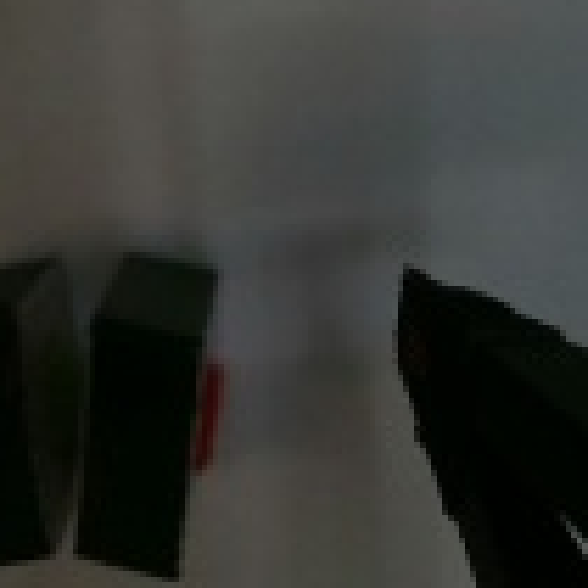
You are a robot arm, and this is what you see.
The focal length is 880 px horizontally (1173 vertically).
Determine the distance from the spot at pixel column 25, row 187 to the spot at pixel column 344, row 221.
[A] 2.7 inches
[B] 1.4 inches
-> [A]
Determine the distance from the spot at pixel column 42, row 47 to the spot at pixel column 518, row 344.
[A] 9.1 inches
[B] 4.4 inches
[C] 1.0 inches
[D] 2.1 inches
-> [B]
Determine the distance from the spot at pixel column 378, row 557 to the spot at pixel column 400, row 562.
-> 0.2 inches
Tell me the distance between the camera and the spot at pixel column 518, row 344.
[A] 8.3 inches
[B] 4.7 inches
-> [B]
